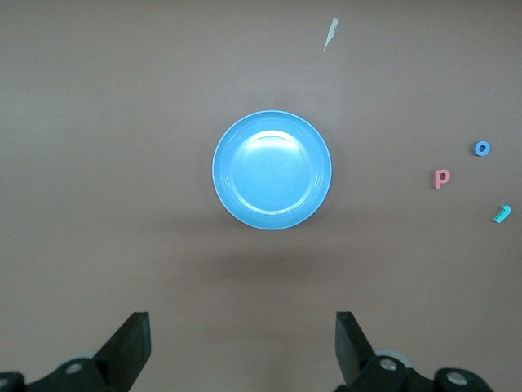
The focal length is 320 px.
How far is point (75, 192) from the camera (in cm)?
55.6
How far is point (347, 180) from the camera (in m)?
0.544
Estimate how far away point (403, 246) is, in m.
0.556
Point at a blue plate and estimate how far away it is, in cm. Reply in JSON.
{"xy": [272, 163], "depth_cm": 53.7}
